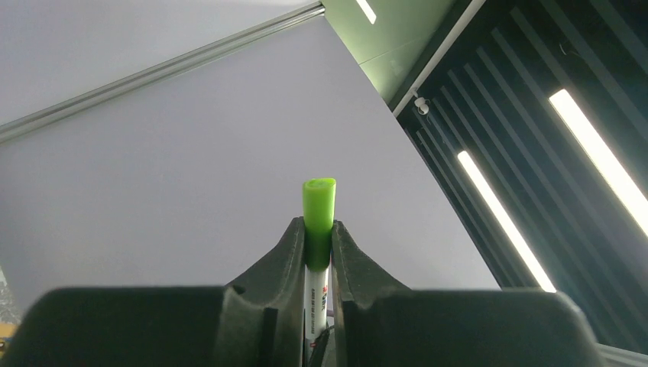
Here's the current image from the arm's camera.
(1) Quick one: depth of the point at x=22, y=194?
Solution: 74.5 centimeters
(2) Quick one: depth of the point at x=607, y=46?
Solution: 134.8 centimeters
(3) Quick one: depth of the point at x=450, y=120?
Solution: 237.4 centimeters
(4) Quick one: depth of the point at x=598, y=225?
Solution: 174.8 centimeters
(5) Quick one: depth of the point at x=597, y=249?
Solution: 182.4 centimeters
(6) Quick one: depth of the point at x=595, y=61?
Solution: 140.7 centimeters
